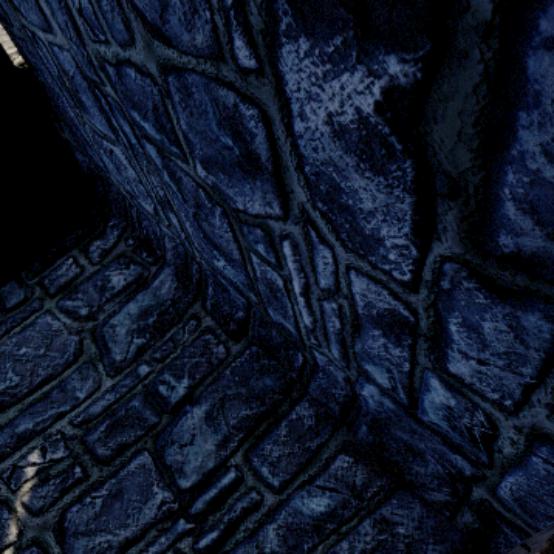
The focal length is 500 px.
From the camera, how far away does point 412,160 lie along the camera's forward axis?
1343 mm

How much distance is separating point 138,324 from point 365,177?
3.34 metres

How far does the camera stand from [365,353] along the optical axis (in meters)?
2.53

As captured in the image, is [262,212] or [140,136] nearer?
[262,212]

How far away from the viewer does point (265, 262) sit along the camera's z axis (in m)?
2.79

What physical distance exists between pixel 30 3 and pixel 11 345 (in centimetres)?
298

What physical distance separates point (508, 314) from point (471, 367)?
0.41 metres

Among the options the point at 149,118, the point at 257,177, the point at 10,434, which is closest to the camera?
the point at 257,177

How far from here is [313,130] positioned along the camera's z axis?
5.23 ft

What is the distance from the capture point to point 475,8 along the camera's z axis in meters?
0.97

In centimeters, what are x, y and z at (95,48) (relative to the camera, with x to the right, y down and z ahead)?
(-96, -117, 263)

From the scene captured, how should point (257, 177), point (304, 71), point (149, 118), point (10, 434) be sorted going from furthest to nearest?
1. point (10, 434)
2. point (149, 118)
3. point (257, 177)
4. point (304, 71)

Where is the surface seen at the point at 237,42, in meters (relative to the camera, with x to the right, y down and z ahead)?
(-0.13, -0.71, 1.60)

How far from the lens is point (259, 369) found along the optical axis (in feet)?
12.7

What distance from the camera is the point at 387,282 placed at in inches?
73.4

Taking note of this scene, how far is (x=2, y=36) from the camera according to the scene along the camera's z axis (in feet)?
15.2

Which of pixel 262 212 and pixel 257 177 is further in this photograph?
pixel 262 212

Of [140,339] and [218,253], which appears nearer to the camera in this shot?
[218,253]

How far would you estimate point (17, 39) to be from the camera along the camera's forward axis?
3.85 meters

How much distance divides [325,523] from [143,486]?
138 cm

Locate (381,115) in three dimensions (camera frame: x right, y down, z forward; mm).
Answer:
(251, -394, 1323)

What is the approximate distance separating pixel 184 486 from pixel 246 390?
2.84 feet

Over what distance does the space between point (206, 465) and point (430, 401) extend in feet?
6.36
